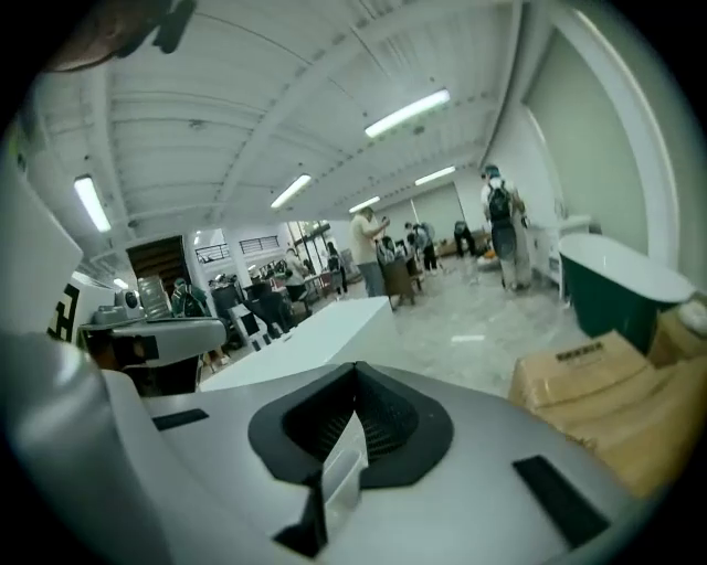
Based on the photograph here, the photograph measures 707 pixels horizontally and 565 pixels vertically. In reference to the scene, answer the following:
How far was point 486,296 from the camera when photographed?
1.942 meters

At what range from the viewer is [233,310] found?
2.709m

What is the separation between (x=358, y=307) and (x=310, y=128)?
2452 millimetres

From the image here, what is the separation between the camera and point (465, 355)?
116.3cm

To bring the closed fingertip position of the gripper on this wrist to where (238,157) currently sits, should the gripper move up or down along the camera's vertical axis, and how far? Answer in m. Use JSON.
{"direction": "up", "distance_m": 1.791}

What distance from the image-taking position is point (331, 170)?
311.4 centimetres

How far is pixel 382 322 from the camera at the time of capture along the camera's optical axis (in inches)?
50.16

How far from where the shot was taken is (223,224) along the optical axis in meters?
3.062

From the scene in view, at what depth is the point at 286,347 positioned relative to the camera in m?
1.072

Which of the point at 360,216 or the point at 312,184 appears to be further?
the point at 312,184

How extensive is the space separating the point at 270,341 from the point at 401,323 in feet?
5.088

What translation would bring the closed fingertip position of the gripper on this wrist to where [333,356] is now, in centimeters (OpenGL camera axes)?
(-10.6, -33.7, -69.8)

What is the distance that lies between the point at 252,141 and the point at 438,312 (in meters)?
3.253

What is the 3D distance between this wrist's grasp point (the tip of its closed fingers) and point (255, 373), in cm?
101.3

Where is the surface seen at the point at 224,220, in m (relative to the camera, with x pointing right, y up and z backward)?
(-2.943, 1.377, -3.085)

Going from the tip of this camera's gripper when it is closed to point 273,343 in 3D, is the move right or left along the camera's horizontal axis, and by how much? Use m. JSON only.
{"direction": "left", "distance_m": 0.636}

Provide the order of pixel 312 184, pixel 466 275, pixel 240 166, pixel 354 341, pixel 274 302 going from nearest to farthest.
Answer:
pixel 354 341, pixel 274 302, pixel 240 166, pixel 466 275, pixel 312 184

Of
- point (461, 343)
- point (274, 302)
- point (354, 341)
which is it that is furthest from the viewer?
point (274, 302)

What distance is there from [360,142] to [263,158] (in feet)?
5.410

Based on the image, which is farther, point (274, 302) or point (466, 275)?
point (466, 275)

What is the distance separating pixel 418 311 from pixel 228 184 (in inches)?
140.58

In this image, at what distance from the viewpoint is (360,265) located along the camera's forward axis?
239.6 centimetres

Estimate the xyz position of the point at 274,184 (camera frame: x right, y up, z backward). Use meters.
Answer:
(-1.635, 1.956, -2.922)

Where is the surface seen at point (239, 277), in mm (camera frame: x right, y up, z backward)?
(-2594, 76, -3298)

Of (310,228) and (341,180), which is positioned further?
(310,228)

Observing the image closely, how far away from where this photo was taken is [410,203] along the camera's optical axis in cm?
459.9

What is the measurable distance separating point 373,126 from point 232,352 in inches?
172.22
